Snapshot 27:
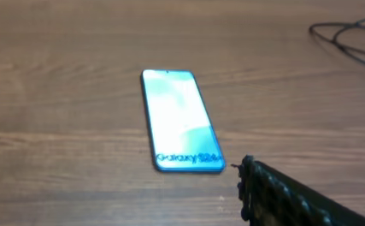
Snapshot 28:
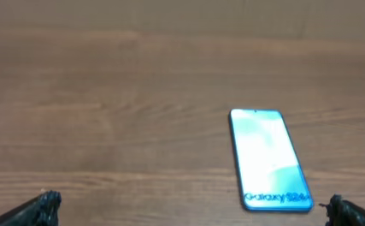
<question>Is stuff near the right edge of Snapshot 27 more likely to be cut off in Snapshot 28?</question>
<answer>Yes.</answer>
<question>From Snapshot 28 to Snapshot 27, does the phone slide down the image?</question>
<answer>No.</answer>
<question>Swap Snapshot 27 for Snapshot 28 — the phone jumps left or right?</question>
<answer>Right.</answer>
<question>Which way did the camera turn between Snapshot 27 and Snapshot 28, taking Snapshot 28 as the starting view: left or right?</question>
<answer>Right.</answer>
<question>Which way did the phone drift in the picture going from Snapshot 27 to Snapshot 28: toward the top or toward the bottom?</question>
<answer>Toward the bottom.</answer>
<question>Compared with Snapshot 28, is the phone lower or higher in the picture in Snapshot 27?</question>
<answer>Higher.</answer>
